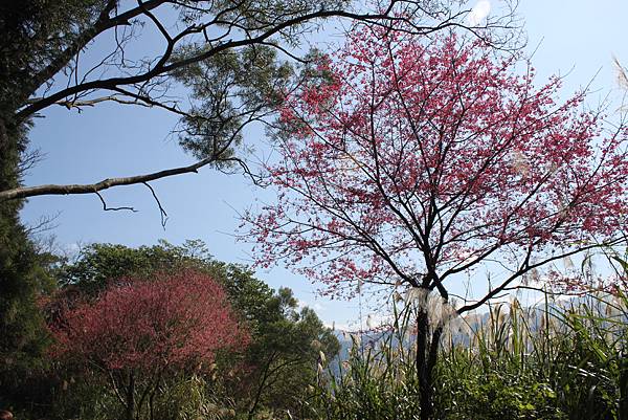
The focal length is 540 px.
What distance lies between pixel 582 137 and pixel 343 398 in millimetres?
2635

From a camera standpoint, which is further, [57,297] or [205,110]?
[57,297]

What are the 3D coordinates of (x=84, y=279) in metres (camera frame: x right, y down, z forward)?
(-7.00, 2.11, 16.61)

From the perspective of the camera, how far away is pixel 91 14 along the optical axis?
6.20 m

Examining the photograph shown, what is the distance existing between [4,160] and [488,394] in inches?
326

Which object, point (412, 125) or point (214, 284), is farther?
point (214, 284)

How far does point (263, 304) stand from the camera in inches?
595

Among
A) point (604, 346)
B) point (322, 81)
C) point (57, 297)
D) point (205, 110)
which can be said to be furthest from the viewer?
point (57, 297)

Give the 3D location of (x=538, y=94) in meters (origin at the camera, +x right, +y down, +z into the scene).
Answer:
(1.69, -0.87, 4.11)

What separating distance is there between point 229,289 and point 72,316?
5.15m

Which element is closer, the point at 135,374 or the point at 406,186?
the point at 406,186

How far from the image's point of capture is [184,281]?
1045cm

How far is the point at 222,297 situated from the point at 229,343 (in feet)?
3.18

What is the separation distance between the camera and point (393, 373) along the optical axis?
412 centimetres

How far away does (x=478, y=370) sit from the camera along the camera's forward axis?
348cm

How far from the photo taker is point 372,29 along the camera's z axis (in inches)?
179

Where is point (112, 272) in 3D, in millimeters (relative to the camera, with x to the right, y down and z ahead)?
(-6112, 1905, 16531)

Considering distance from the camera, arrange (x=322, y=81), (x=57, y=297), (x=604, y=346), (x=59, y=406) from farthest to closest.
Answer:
(x=57, y=297) → (x=59, y=406) → (x=322, y=81) → (x=604, y=346)

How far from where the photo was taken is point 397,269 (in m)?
3.97

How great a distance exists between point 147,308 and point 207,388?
1686mm

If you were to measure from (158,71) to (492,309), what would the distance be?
193 inches

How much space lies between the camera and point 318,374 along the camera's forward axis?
4.52m

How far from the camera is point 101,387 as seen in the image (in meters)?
10.6
